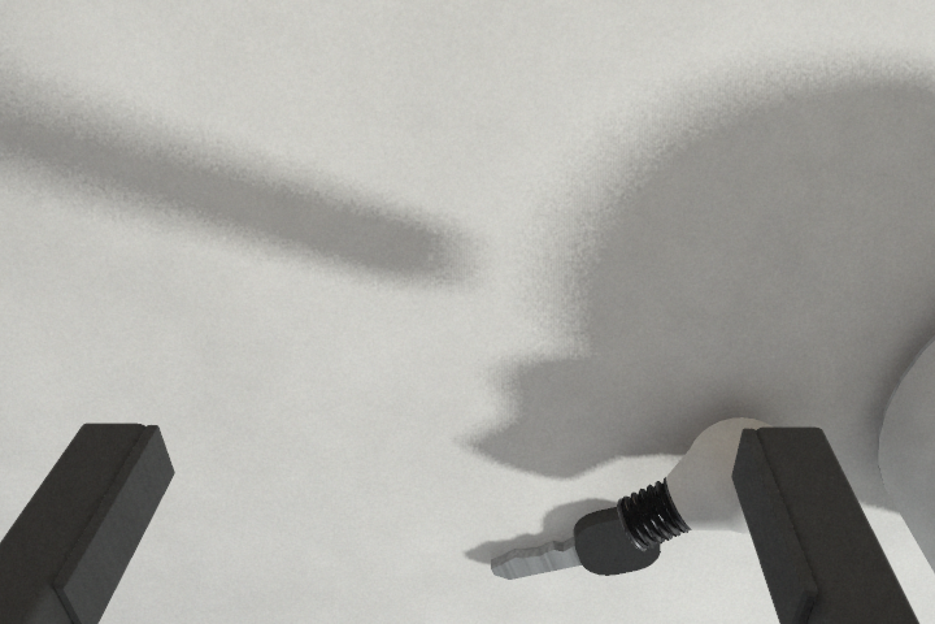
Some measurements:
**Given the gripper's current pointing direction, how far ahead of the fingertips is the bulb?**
1.2 cm

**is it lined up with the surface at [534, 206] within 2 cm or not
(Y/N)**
N

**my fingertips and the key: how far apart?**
6.6 cm

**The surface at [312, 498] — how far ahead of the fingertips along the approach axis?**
2.7 cm

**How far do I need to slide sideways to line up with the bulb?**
4.6 cm right

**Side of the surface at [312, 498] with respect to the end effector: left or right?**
left

